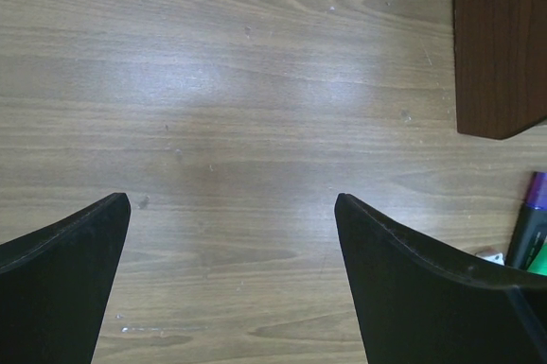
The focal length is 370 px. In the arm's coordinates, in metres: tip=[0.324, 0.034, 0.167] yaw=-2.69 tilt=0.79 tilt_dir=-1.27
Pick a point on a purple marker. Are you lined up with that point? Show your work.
Purple marker: at (529, 237)
Where the gripper would land if lowered vertically: (211, 161)
Gap right in the picture ≈ 0.286 m
Gap up in the picture ≈ -0.074 m
Picture right, in the arm's axes = (cos(yaw), sin(yaw)) = (cos(-2.69), sin(-2.69)) = (-0.900, -0.436)
Picture up, in the arm's axes = (-sin(yaw), cos(yaw)) = (0.436, -0.900)
Move = gap right × picture right + gap up × picture up = 0.286 × (-0.900, -0.436) + (-0.074) × (0.436, -0.900) = (-0.290, -0.058) m
Goal = tip + move = (0.324, 0.034) + (-0.290, -0.058) = (0.034, -0.024) m
Length of the move = √((-0.290)² + (-0.058)²) = 0.296 m
Lined up (within 0.02 m)? 0.296 ≥ 0.02, so no
